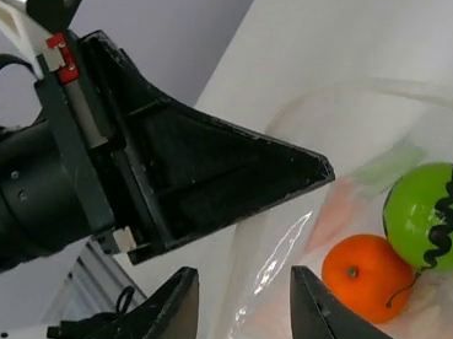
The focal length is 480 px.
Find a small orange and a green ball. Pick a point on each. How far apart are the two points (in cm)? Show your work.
Small orange: at (362, 272), depth ≈ 38.5 cm
Green ball: at (436, 226), depth ≈ 33.6 cm
Difference across the image ≈ 5.6 cm
Depth difference = 38.5 − 33.6 = 4.9 cm
Distance = √(difference across the image² + depth difference²) = √(5.6² + 4.9²) = 7.4 cm
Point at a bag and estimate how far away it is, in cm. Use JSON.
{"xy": [376, 128], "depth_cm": 49.3}
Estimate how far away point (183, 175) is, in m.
0.21
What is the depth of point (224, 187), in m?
0.21
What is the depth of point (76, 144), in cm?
19.0
